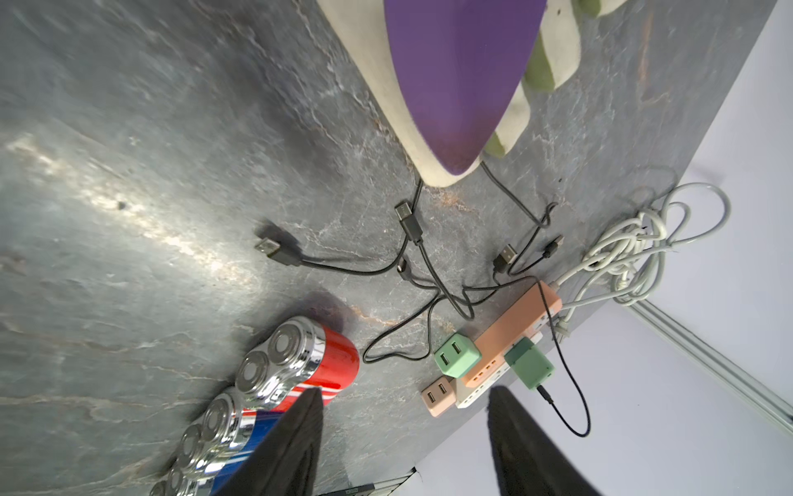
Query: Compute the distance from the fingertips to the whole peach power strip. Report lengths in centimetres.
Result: 29.8 centimeters
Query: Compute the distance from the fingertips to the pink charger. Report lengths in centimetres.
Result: 31.1 centimeters
